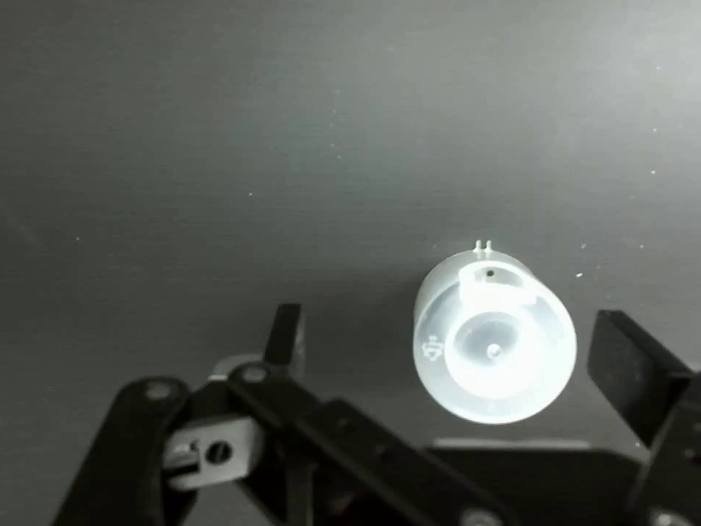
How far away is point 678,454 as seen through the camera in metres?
0.086

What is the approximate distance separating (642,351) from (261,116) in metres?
0.183

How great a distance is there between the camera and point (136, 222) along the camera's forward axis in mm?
261

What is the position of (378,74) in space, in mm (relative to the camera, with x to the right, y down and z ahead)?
(12, -83, 237)

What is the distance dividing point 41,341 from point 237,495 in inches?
5.11

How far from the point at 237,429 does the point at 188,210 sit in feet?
0.546

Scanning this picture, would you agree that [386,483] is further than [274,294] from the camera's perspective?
No

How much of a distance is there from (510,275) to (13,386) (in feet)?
0.852

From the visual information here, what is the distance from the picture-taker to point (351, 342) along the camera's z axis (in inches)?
10.17

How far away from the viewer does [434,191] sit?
0.242 meters

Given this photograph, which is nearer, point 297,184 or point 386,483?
point 386,483

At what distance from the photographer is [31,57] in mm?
254

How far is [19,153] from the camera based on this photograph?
26.2 cm

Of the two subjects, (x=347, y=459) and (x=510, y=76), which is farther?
(x=510, y=76)

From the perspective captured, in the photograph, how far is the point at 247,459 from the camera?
116 mm

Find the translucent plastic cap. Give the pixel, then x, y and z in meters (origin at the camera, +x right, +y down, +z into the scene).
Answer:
[493, 351], at (0.052, 0.032, 0.196)

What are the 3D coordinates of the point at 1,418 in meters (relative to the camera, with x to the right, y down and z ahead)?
(-0.188, 0.084, 0.288)

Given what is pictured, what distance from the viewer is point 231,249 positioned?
257 mm
